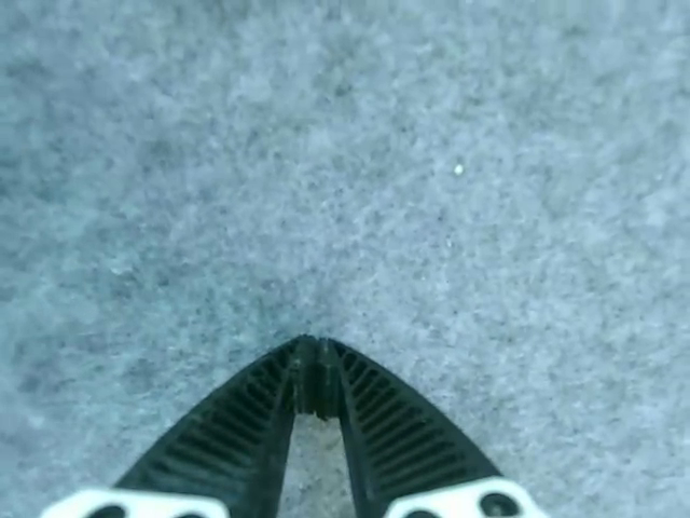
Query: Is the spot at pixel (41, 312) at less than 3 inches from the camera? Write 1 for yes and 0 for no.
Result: 0
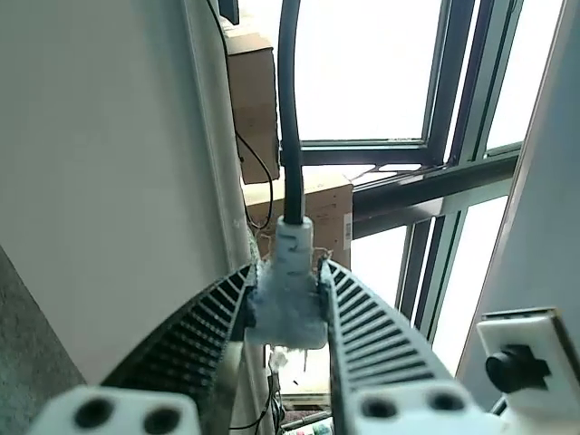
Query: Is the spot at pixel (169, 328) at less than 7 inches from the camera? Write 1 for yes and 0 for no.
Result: 1
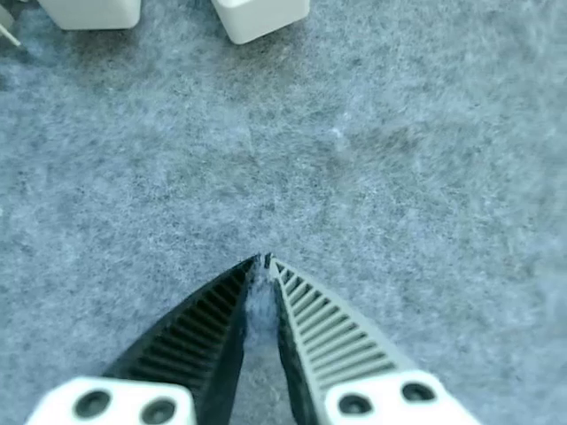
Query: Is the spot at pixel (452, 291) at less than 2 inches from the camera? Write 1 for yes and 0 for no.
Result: 0
